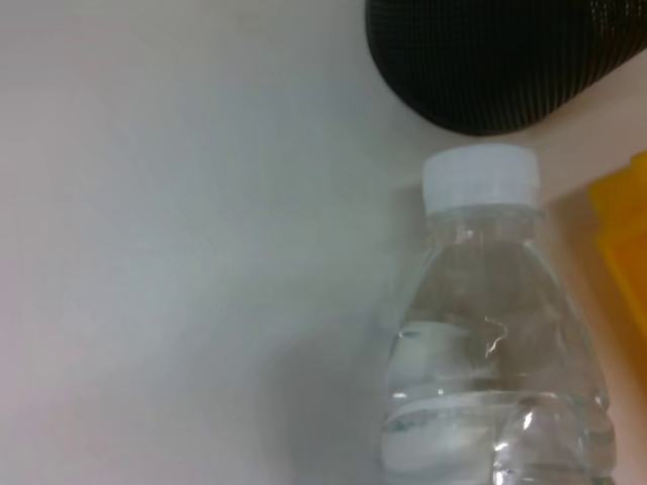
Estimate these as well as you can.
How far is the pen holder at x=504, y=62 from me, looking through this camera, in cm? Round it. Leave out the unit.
16
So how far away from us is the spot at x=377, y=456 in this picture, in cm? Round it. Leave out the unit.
18
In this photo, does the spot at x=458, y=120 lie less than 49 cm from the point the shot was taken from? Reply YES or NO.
YES.
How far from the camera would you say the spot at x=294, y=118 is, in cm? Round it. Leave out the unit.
20
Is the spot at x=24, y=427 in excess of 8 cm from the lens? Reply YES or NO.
YES.
